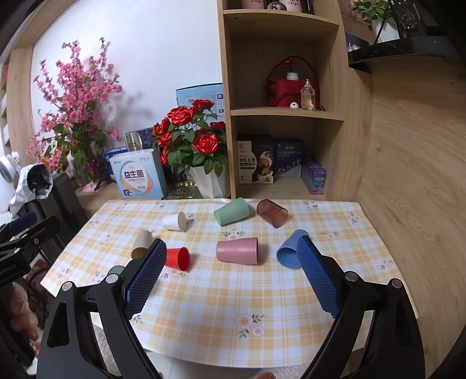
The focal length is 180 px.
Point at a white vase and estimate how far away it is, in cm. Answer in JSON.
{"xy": [212, 187], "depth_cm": 70.3}
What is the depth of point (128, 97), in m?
0.863
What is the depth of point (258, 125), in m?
0.885
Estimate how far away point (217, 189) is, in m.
0.713
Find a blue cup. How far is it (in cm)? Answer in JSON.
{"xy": [287, 255], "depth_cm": 44.8}
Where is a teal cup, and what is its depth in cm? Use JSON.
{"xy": [236, 209], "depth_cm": 58.3}
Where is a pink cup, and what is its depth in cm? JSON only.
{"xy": [243, 250], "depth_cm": 42.2}
